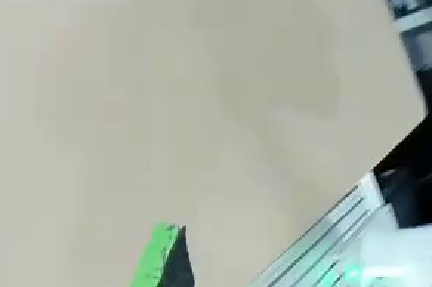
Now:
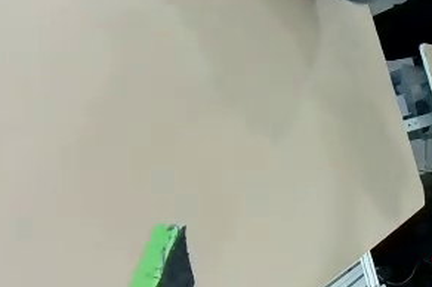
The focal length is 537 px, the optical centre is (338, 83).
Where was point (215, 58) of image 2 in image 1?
[138, 4]
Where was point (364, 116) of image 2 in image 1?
[344, 30]
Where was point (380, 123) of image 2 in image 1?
[365, 34]
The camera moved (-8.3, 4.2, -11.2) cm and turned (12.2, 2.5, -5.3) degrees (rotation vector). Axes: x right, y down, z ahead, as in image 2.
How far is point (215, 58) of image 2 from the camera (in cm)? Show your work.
Same point in image 1: (138, 4)
Lens distortion: too large to triangulate
Depth ≈ 66.1 cm
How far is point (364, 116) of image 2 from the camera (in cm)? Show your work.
Same point in image 1: (344, 30)
Lens distortion: small
Without the rotation = (344, 30) rotated by (-12.2, -2.5, 5.3) degrees = (320, 144)
Shift in x = 320 - 364 = -44 px
Pixels from centre = 320 - 338 = -18 px
Depth = (focal length × move right - pixels from centre × move ahead) / shift = (537 × (-8.3) - (-18) × (-11.2)) / (-44) = (-4457.1 - 201.6) / (-44) = -4658.7 / (-44) = 105.9 cm
